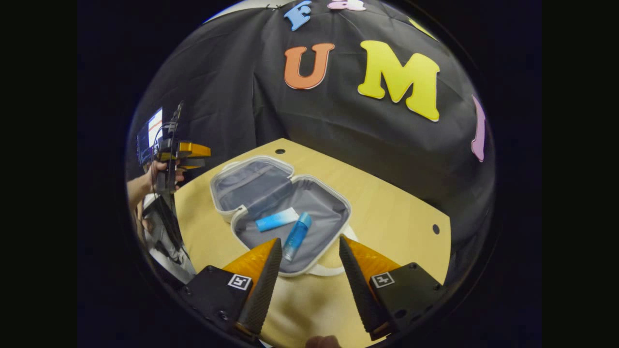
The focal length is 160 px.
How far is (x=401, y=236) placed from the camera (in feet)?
1.217

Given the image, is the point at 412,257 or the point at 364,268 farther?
the point at 412,257

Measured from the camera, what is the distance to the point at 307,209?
42.9cm

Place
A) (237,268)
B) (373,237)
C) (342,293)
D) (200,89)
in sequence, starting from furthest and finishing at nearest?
1. (200,89)
2. (373,237)
3. (342,293)
4. (237,268)

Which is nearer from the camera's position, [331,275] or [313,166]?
[331,275]

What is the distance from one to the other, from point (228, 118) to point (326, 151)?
1.813 feet

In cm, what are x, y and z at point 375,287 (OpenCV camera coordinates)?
(3.8, 6.3, 6.6)

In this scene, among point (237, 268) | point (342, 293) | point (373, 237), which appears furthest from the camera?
point (373, 237)

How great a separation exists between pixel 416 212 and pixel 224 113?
100.0 cm

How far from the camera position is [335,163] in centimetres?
65.8

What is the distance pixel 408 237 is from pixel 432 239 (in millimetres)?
101

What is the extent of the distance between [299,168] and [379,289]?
581 millimetres

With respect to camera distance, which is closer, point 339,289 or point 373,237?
point 339,289

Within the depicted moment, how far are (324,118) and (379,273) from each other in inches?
26.60

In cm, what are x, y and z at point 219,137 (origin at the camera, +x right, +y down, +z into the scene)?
(-49.9, -33.7, 77.2)

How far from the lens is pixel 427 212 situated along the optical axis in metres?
0.435

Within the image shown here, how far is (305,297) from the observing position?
254mm

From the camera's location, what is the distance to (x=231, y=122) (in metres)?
0.711

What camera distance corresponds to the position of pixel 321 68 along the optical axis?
469mm

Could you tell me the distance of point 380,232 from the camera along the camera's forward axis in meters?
0.387

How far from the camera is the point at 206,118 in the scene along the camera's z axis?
2.286ft

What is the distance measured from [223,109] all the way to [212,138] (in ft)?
0.727

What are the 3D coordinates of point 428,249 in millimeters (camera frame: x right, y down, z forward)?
(348, 199, 324)
